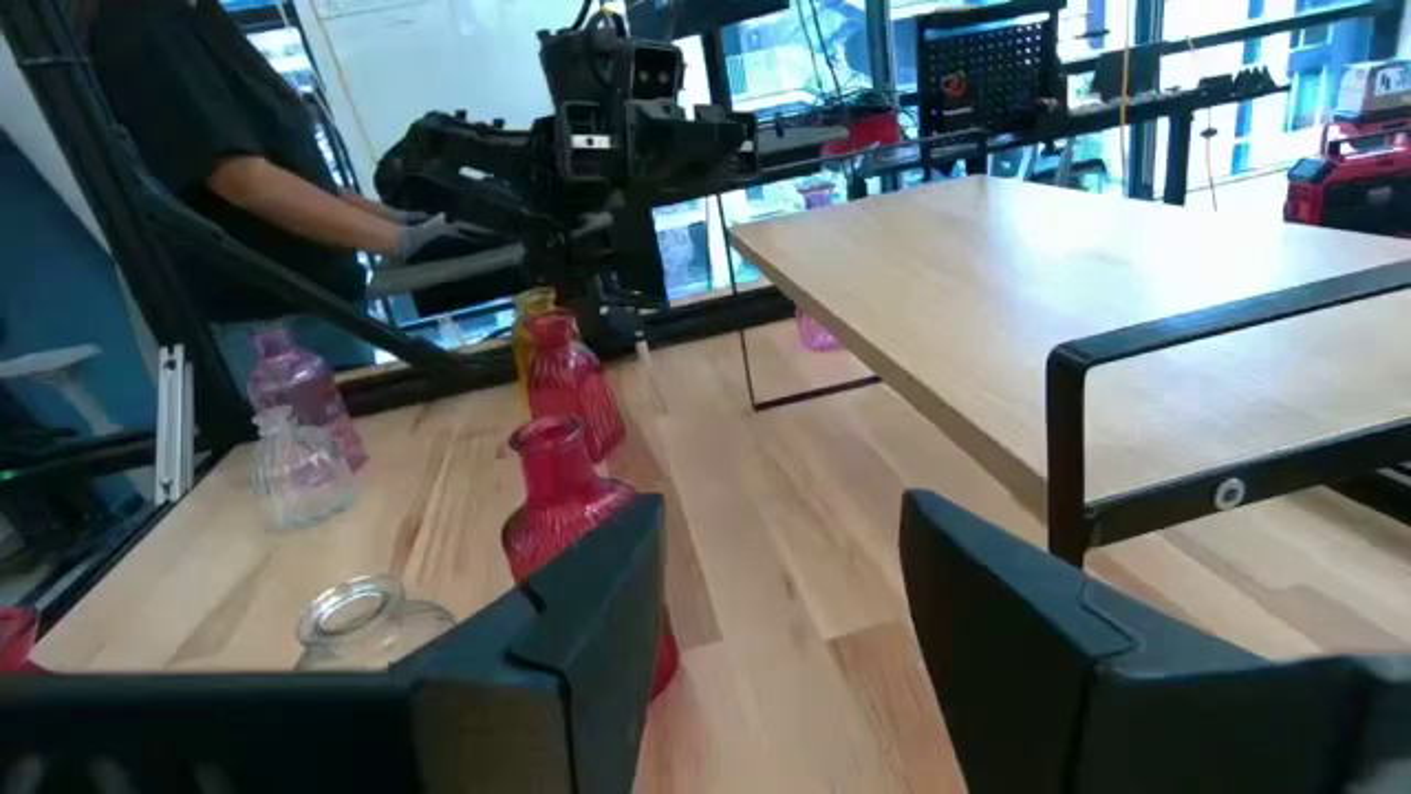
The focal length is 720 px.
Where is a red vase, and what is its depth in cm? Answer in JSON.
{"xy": [569, 393], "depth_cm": 52.1}
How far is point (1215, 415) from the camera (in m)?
0.171
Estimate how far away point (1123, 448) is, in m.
0.165
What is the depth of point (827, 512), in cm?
42.5
